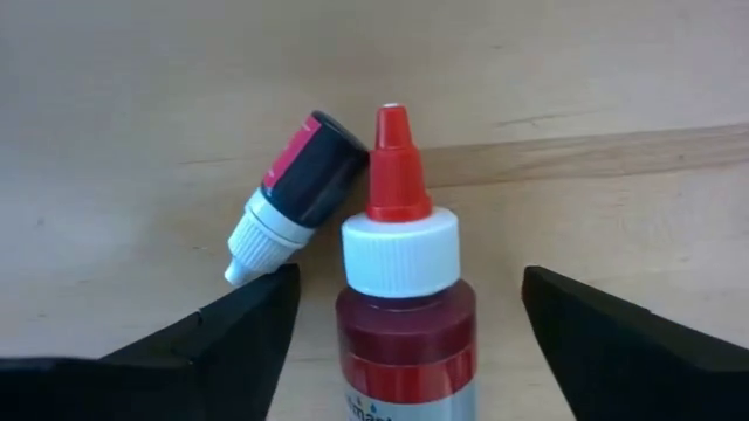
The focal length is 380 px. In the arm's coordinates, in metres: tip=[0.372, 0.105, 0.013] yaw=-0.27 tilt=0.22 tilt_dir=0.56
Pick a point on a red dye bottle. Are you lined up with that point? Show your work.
Red dye bottle: pixel (405, 316)
Spot straight below the gripper: (412, 279)
Gap right in the image ≈ -0.008 m
Gap up in the image ≈ 0.002 m
Image right, in the arm's axes = (cos(yaw), sin(yaw)) = (cos(-0.27), sin(-0.27)) = (0.964, -0.267)
Image up, in the arm's axes = (-sin(yaw), cos(yaw)) = (0.267, 0.964)
Move = gap right × image right + gap up × image up = -0.008 × (0.964, -0.267) + 0.002 × (0.267, 0.964) = (-0.007, 0.004) m
New position = tip + move = (0.372, 0.105) + (-0.007, 0.004) = (0.365, 0.109) m
Distance to move = √((-0.007)² + 0.004²) = 0.008 m
Lined up (within 0.02 m)? 0.008 < 0.02, so yes
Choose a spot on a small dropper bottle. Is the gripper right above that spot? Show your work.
Small dropper bottle: pixel (300, 186)
Spot straight below the gripper: (412, 279)
Gap right in the image ≈ -0.030 m
Gap up in the image ≈ 0.029 m
Image right, in the arm's axes = (cos(yaw), sin(yaw)) = (cos(-0.27), sin(-0.27)) = (0.964, -0.267)
Image up, in the arm's axes = (-sin(yaw), cos(yaw)) = (0.267, 0.964)
Move = gap right × image right + gap up × image up = -0.030 × (0.964, -0.267) + 0.029 × (0.267, 0.964) = (-0.021, 0.036) m
New position = tip + move = (0.372, 0.105) + (-0.021, 0.036) = (0.351, 0.141) m
Distance to move = √((-0.021)² + 0.036²) = 0.042 m
Lined up (within 0.02 m)? 0.042 ≥ 0.02, so no
